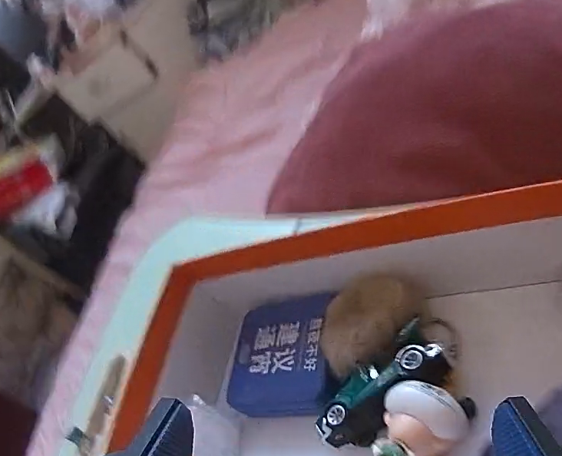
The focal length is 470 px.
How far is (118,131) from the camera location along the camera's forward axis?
144.8 centimetres

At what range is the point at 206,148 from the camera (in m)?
0.995

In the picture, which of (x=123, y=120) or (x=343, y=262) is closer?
(x=343, y=262)

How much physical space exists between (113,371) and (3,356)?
157.4 cm

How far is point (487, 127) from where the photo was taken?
0.258m

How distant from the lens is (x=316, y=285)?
9.72 inches

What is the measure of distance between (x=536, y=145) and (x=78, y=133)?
1714 mm

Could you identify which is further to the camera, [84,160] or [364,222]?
[84,160]

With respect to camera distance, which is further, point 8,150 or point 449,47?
point 8,150

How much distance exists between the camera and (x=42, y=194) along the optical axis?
1518mm

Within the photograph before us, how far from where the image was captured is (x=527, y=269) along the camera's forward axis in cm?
19.4

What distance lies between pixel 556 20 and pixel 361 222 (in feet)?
0.682

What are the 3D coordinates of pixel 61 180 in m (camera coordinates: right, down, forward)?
(-0.781, -0.184, 1.550)

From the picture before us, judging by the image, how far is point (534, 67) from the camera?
0.245 metres

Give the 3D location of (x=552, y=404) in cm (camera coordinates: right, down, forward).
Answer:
(9.1, 5.8, 13.2)

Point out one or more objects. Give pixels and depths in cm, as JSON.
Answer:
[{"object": "car", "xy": [380, 378], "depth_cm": 19.2}, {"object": "maroon cushion", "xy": [496, 95], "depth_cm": 25.6}]

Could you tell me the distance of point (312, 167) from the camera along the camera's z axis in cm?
35.2

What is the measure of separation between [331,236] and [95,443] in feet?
0.880
